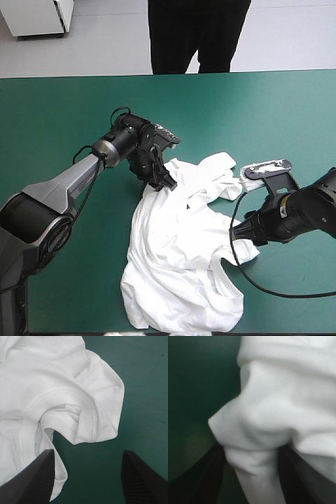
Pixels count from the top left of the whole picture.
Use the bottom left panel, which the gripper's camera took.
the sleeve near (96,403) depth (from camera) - 0.244 metres
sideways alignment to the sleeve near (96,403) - right by 0.011 metres
